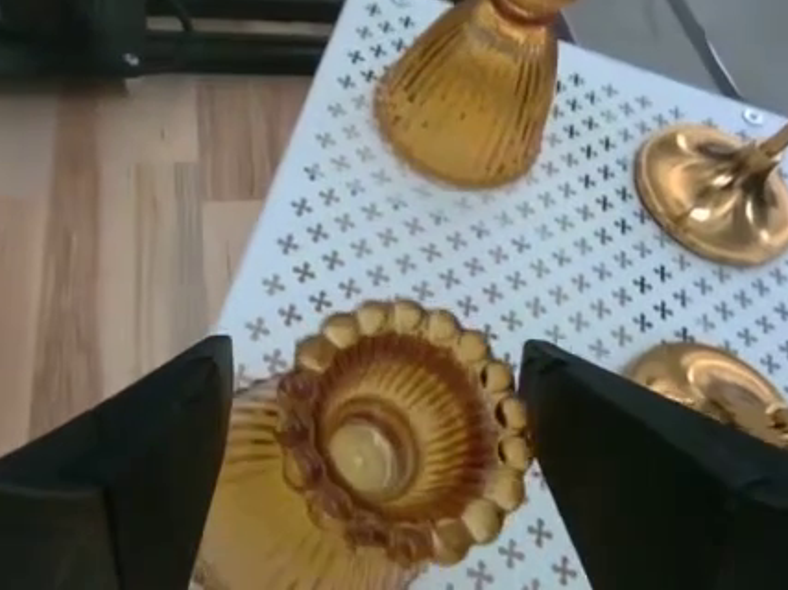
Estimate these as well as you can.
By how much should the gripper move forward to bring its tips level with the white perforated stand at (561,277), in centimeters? 10.4
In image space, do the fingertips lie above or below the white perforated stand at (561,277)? below
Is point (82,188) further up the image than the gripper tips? yes
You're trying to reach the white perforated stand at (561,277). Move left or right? right
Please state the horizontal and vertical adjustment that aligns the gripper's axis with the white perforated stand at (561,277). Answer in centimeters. right by 7.6 and down by 2.5
